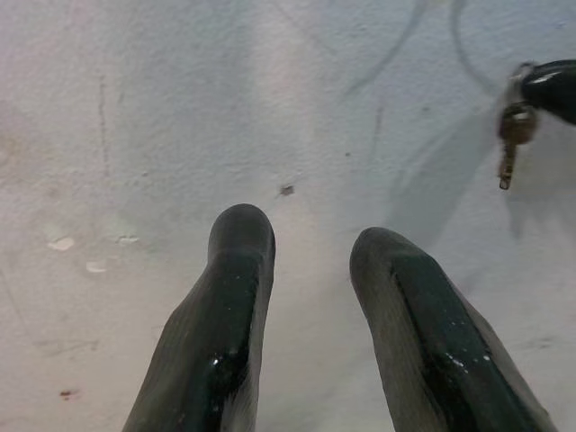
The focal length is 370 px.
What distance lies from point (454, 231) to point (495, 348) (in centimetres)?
21.6

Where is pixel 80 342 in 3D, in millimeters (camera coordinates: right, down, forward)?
(-161, 96, 277)

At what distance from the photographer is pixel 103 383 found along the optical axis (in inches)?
11.73

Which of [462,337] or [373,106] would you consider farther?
[373,106]

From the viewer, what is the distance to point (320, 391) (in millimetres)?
324

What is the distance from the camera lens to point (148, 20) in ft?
0.608

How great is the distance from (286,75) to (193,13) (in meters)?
0.057

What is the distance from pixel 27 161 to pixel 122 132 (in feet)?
0.199

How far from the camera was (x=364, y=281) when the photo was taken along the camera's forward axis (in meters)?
0.093

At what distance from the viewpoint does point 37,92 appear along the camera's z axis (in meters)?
0.197

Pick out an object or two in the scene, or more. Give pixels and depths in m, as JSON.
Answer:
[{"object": "small brass key", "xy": [509, 145], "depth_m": 0.223}]

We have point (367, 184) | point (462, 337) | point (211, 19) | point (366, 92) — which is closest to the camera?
point (462, 337)

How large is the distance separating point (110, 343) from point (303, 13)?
26.7 centimetres

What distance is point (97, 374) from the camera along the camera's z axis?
0.293 metres

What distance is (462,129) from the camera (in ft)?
0.742

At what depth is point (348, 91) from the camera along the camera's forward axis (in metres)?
0.211

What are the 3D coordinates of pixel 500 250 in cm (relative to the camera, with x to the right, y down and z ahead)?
(15.7, 2.5, 27.1)

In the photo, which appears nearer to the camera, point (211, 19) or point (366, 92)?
point (211, 19)
